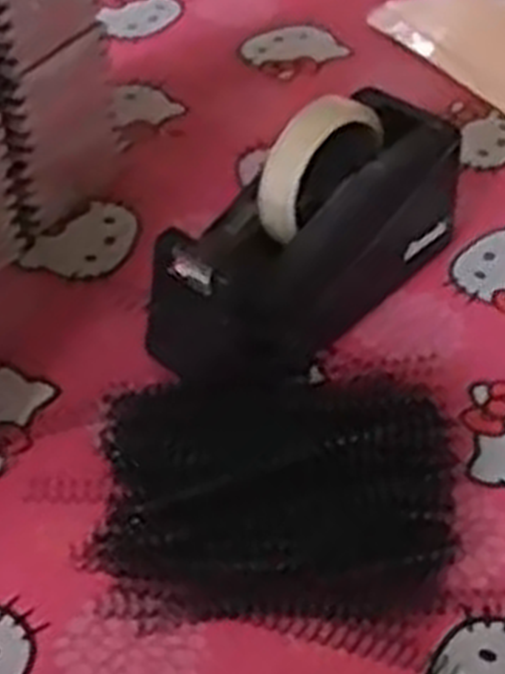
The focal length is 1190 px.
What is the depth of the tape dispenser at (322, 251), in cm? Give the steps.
Edge pixels: (162, 368), (441, 117)
True span ≈ 21.2 cm
Span in pixels = √((441 − 162)² + (368 − 117)²) = 375 px
Depth = focal length × true span ÷ span in pixels = 1190 × 21.2 ÷ 375 = 67.3 cm
